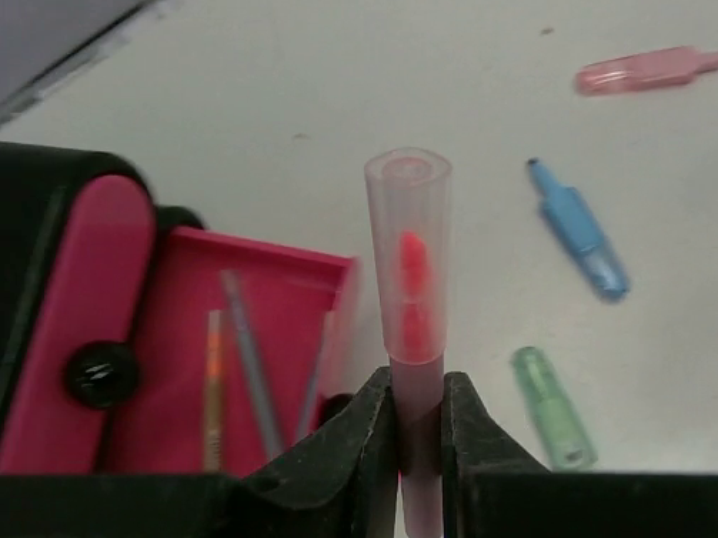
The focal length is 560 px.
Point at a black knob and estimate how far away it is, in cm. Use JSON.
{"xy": [99, 377], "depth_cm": 23.3}
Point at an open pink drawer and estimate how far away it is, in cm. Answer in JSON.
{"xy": [291, 278], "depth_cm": 32.1}
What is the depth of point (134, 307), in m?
0.274
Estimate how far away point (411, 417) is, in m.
0.129
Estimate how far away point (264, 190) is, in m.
0.420
